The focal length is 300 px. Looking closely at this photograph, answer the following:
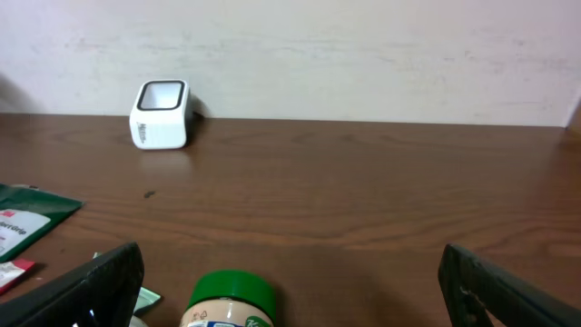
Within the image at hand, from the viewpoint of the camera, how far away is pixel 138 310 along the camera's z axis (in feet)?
0.840

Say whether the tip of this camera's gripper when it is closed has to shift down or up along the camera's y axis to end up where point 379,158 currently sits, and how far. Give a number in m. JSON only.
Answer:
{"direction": "up", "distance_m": 0.041}

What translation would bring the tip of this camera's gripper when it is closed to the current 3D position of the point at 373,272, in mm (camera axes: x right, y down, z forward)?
(86, 75, 200)

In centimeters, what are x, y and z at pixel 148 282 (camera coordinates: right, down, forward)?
(-13.4, 11.5, 28.1)

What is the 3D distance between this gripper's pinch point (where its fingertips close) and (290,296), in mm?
197

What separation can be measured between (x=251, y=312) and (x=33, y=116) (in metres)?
0.701

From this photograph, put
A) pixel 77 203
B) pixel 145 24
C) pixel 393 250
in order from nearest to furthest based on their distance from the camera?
pixel 393 250, pixel 77 203, pixel 145 24

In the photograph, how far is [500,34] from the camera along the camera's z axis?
1.733ft

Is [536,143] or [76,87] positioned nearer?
[536,143]

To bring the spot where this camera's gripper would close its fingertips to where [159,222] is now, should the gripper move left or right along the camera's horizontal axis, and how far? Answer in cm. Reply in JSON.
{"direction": "left", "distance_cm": 15.4}

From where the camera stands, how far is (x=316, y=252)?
31.6cm

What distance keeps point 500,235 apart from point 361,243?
6.55 inches

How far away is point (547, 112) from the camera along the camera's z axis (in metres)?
0.598

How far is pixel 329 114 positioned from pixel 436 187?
27.1 cm

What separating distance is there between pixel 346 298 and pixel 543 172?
41.5cm

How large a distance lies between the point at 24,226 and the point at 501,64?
2.556 ft

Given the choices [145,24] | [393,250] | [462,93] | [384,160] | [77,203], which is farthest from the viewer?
[462,93]

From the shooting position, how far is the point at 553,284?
284mm

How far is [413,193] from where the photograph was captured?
409mm

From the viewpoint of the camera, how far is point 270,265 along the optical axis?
0.300 m

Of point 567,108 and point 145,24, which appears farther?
point 567,108

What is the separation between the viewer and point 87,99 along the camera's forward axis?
24.48 inches

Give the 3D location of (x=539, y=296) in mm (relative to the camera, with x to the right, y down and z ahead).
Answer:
(57, 30, 66)

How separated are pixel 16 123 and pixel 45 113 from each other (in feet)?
0.194

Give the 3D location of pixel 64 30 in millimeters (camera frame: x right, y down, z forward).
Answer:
(-423, -250, 553)

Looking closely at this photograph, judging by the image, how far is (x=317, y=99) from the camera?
603 millimetres
